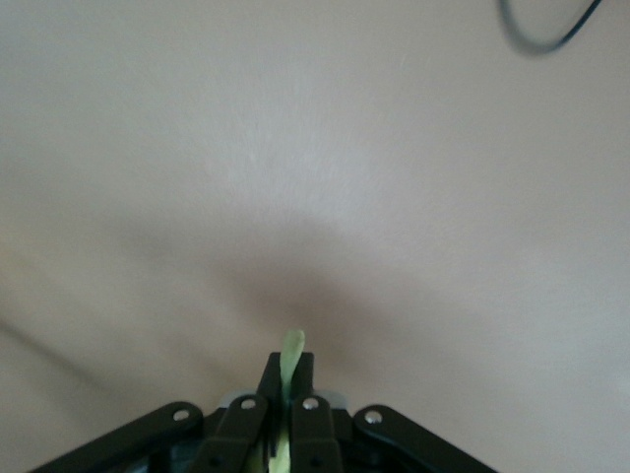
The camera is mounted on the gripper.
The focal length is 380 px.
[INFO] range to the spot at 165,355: 246mm
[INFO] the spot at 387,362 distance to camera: 249mm
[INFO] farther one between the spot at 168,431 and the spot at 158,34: the spot at 158,34
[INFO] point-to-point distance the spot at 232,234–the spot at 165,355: 90mm
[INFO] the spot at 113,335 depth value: 244mm
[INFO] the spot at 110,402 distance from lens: 247mm
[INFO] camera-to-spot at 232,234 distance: 242mm
